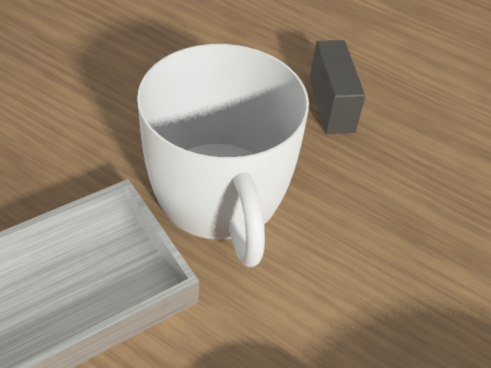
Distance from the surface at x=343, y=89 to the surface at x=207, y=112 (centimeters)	9.6
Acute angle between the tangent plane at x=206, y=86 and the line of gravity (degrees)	3
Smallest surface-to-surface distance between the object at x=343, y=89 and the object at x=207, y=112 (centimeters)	4.8
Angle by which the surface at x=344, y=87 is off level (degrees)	0
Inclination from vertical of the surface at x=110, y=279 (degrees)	90
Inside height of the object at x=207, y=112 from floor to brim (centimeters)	8.0
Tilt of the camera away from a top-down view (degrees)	41
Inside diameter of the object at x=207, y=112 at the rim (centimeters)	9.5
